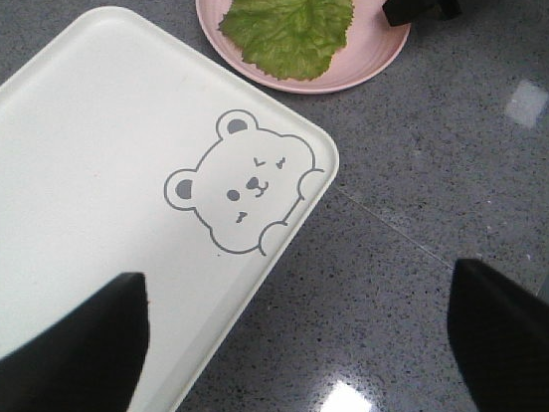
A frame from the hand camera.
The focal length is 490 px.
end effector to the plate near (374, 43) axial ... 0.372 m
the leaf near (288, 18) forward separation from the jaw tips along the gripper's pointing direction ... 0.372 m
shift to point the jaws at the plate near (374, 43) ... 0.081 m to the right / 0.017 m up
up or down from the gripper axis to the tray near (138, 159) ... down
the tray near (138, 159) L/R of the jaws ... left
